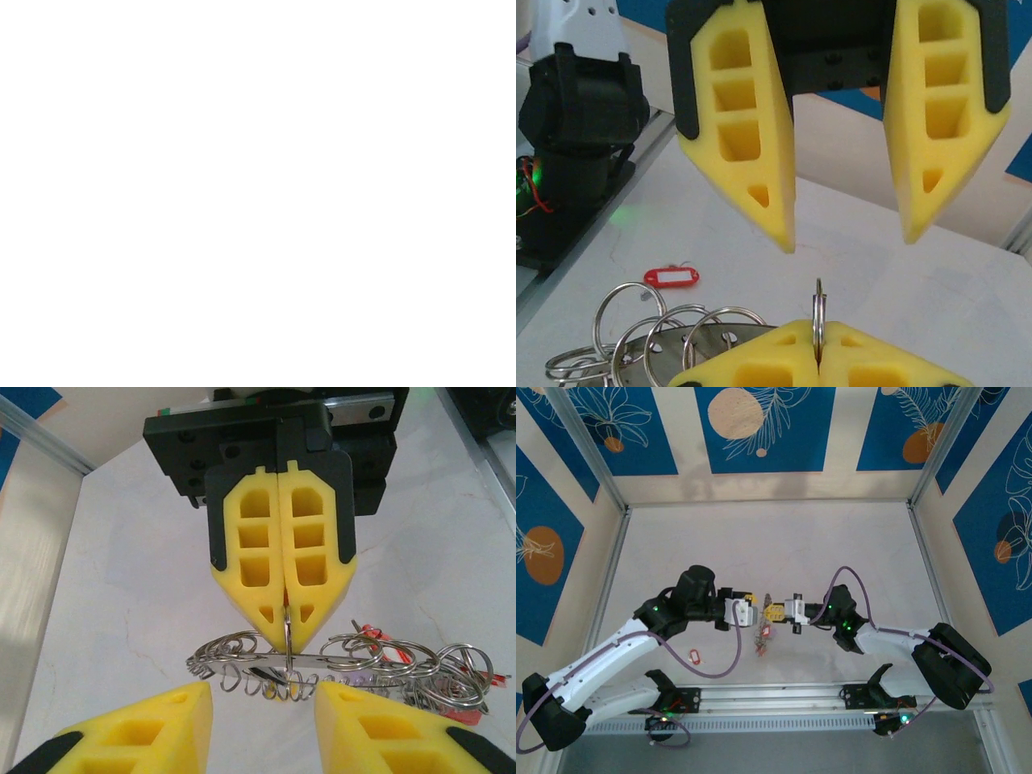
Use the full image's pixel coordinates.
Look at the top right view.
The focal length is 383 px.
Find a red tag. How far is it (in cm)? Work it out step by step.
Pixel: (671, 277)
Endpoints: (643, 278), (698, 275)
Span in the image = √((698 - 643)² + (278 - 275)²) = 55 px
True span ≈ 4.8 cm
Depth = focal length × true span / span in the image = 383 × 4.8 / 55 = 33.4 cm
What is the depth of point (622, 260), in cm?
35.1
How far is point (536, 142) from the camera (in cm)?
31.6
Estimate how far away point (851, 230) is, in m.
0.577
